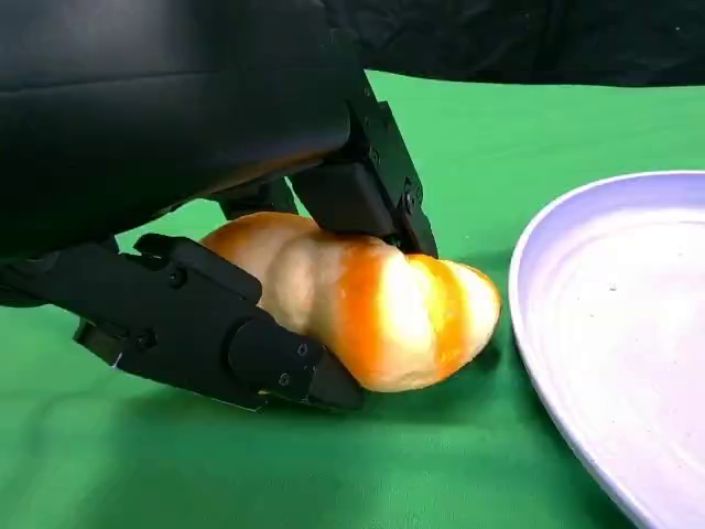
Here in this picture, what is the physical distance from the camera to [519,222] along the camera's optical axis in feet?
0.70

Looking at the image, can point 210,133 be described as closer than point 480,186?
Yes

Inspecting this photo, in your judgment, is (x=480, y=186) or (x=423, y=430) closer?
(x=423, y=430)

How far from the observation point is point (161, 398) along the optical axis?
0.15 metres

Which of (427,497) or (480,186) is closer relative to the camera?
(427,497)

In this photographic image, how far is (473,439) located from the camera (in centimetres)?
13.0

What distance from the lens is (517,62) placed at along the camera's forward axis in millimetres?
671

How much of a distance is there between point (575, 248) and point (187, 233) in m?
0.18

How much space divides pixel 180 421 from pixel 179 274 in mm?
76

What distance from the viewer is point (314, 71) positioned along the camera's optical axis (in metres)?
0.08

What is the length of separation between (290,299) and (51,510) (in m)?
0.09

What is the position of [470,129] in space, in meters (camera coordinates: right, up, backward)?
(0.077, 0.094, -0.298)

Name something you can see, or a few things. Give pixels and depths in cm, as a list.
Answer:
- orange-and-cream striped bread roll [386,310]: 11.1 cm
- lavender plate [617,332]: 15.5 cm
- green worktop [332,475]: 12.5 cm

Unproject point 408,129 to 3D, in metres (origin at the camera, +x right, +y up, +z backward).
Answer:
(0.035, 0.096, -0.303)

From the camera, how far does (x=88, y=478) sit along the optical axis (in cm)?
12.8

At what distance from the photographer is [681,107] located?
1.002 ft

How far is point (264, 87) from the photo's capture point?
0.07 meters

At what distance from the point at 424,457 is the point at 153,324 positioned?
0.283 feet
